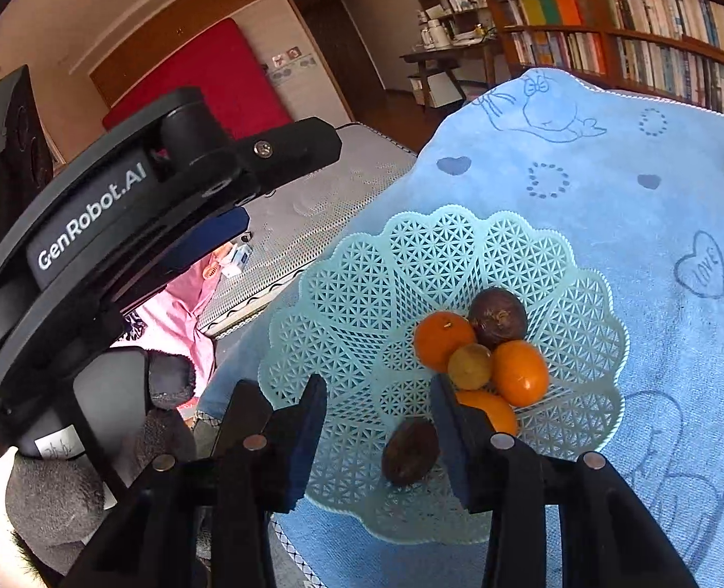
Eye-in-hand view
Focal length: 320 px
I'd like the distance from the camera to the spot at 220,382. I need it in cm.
26.0

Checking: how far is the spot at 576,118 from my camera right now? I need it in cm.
32.1

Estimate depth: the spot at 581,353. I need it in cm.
15.2

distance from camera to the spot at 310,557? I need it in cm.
15.0

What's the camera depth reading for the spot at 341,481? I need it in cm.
14.7

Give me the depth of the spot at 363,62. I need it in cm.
435.5

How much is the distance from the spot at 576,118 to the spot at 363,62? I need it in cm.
547.5

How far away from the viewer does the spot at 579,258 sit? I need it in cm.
21.3

